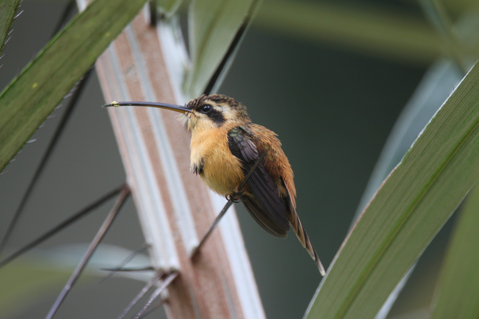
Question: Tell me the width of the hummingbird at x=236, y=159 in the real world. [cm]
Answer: 3.1 cm, roughly.

